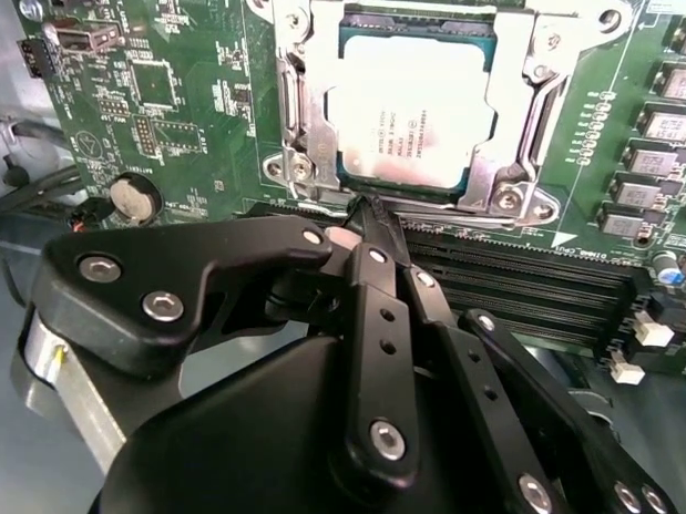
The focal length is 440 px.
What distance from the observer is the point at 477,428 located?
0.256 ft

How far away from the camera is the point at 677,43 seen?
10.8 cm

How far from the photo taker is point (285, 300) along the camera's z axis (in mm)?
112

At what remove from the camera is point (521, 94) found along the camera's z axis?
0.120 m

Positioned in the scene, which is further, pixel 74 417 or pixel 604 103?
pixel 604 103

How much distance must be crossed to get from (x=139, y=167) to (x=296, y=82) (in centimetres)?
8.8

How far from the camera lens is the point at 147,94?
161 mm

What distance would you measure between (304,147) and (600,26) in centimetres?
9.2

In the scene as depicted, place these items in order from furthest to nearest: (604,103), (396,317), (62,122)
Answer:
(62,122) → (604,103) → (396,317)

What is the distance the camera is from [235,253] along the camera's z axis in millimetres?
94

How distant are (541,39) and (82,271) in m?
0.118

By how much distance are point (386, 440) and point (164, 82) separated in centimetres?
14.6

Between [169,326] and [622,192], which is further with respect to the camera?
[622,192]

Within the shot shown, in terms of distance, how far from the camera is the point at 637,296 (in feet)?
0.451

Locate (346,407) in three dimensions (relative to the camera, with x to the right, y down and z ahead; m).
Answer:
(0.001, 0.024, 0.069)

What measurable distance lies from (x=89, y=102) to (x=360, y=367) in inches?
6.34

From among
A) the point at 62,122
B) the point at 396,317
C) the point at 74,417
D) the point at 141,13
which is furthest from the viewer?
the point at 62,122

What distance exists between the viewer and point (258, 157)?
0.163m

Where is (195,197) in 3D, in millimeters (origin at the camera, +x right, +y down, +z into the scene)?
(-62, -25, 184)

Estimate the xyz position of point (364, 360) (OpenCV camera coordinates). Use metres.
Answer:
(0.004, 0.018, 0.078)

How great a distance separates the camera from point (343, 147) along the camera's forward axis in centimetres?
14.3

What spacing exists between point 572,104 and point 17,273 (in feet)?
0.813
